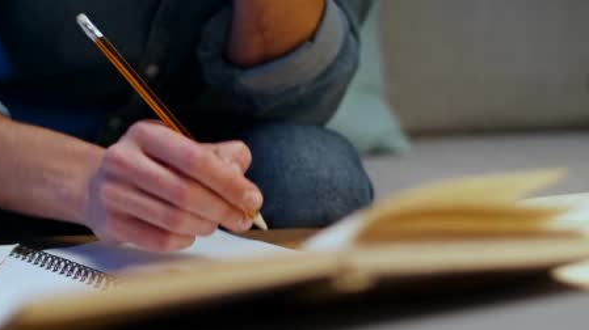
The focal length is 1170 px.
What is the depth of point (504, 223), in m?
0.49
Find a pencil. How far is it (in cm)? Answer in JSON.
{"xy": [142, 88], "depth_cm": 71.8}
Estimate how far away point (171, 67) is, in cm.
97.6
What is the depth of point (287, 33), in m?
0.89
